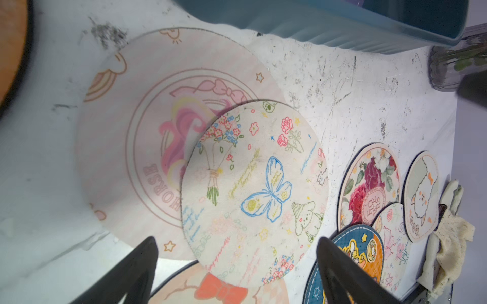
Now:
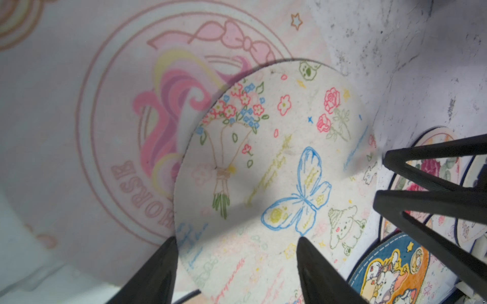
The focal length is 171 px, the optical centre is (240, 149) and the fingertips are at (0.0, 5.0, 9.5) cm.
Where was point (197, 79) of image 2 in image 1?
[198, 113]
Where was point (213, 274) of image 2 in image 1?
[207, 248]
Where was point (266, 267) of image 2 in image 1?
[246, 245]
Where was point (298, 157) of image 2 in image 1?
[265, 163]
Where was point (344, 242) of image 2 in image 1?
[307, 230]
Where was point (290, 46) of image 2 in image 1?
[256, 92]
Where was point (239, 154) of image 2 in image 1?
[224, 161]
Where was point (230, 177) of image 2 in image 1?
[218, 176]
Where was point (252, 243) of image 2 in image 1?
[234, 225]
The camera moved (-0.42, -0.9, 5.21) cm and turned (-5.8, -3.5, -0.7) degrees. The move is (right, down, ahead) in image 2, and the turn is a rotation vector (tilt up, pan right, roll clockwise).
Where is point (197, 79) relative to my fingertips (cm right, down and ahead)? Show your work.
In image 1: (198, 113)
Lens distortion: small
With the camera's turn undone = (198, 113) rotated by (5.8, 3.5, 0.7) degrees = (209, 95)
Parallax in y = 95 − 79 = 16 px
Pixels from centre = 95 − 149 = -54 px
Depth = (focal length × move down − pixels from centre × move ahead) ÷ parallax = (171 × (-0.9) − (-54) × 5.21) ÷ 16 = (-153.9 − (-281.34)) ÷ 16 = 127.44 ÷ 16 = 8.0 cm
Right of the camera ≈ -2.0 cm
Down from the camera ≈ -3.1 cm
From the fingertips = (right, down, depth) − fingertips = (-2.0, -3.1, 8.0) − (0.0, 5.0, 9.5) = (-2.0, -8.1, -1.5) cm
Would the fingertips close on that exact spot? no
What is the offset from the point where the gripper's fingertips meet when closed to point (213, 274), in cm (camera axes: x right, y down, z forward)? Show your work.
In image 1: (207, 248)
Lens distortion: small
With the camera's turn undone = (207, 248) rotated by (5.8, 3.5, 0.7) degrees = (218, 225)
Parallax in y = 225 − 274 = -49 px
Pixels from centre = 225 − 149 = 76 px
Depth = (focal length × move down − pixels from centre × move ahead) ÷ parallax = (171 × (-0.9) − 76 × 5.21) ÷ (-49) = (-153.9 − 395.96) ÷ (-49) = -549.86 ÷ (-49) = 11.2 cm
Right of the camera ≈ -1.8 cm
Down from the camera ≈ 7.7 cm
From the fingertips = (right, down, depth) − fingertips = (-1.8, 7.7, 11.2) − (0.0, 5.0, 9.5) = (-1.8, 2.7, 1.7) cm
Would the fingertips close on that exact spot? no
